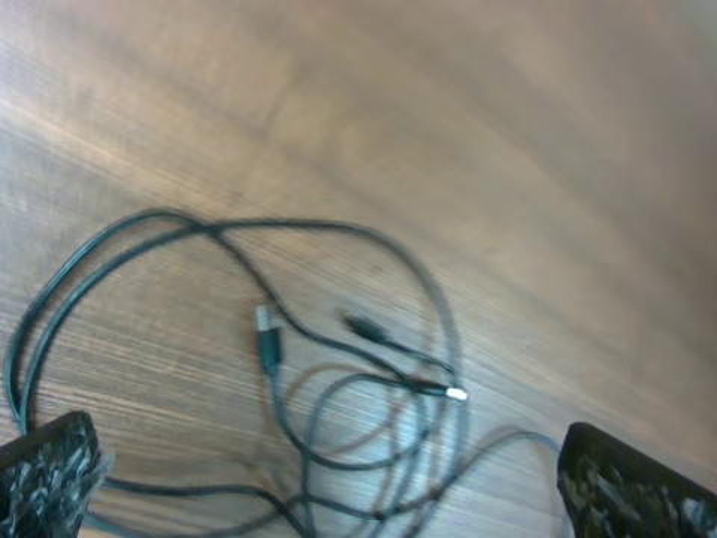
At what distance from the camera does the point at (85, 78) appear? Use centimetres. 19.5 centimetres
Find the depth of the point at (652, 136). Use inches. 17.7 inches
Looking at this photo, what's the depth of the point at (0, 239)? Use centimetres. 17.7 centimetres
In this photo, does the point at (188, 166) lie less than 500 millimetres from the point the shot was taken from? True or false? True
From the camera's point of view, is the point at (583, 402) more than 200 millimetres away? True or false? True
